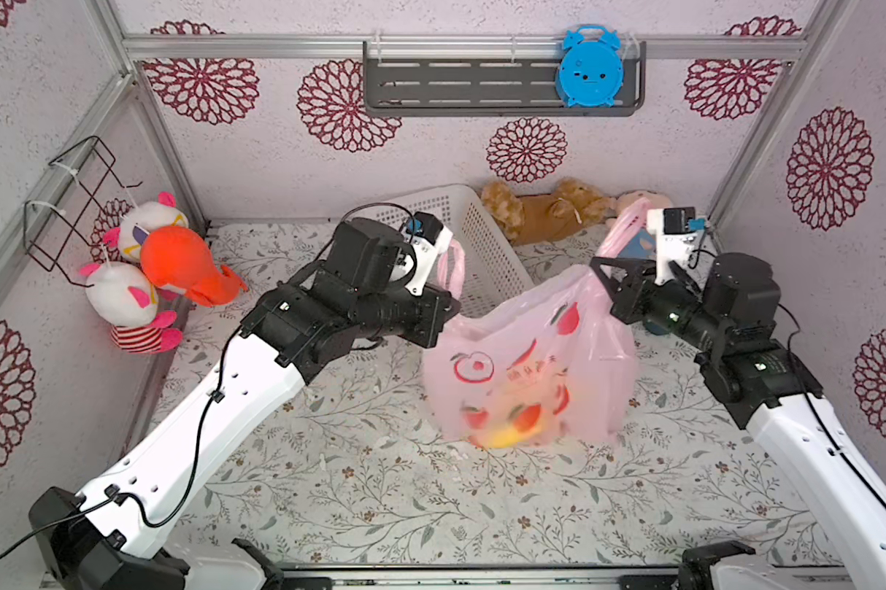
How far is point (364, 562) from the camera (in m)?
0.798
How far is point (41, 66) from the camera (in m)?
0.775
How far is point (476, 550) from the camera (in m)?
0.806
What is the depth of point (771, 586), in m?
0.571
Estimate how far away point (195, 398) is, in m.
0.447
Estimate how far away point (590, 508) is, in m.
0.844
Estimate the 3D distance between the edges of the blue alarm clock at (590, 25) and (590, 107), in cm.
14.9
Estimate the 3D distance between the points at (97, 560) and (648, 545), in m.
0.731
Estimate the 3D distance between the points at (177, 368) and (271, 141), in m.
0.481
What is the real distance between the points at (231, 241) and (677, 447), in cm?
97.9
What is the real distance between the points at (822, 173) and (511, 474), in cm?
75.3
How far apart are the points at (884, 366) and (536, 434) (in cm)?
53.5
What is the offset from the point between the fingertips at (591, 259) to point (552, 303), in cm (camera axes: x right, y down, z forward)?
-5.1, 6.0, 0.8
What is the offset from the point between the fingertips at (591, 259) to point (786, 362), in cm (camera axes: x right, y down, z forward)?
14.1, 10.7, -18.9
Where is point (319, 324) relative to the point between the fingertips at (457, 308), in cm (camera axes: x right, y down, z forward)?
-13.2, -0.1, -22.9
